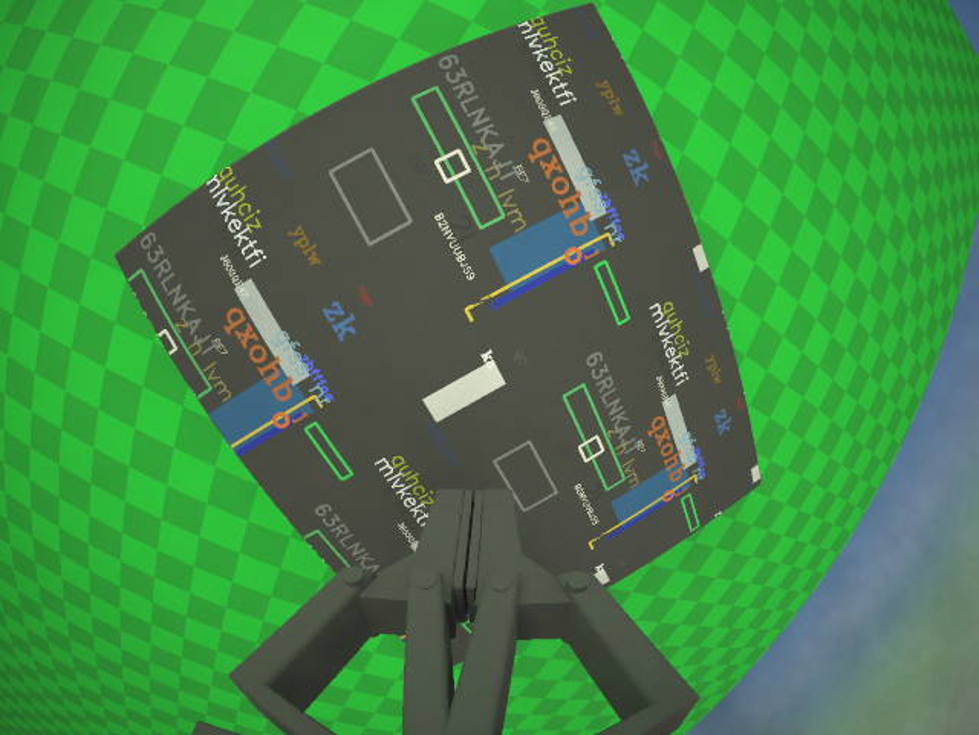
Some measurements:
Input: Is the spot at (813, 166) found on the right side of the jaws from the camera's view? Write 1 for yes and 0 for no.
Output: 1
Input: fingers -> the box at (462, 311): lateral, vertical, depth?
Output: Left 0.4 centimeters / up 4.7 centimeters / forward 1.9 centimeters.
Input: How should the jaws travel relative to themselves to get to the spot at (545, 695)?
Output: Right 3.3 centimeters / down 16.4 centimeters / forward 2.6 centimeters.
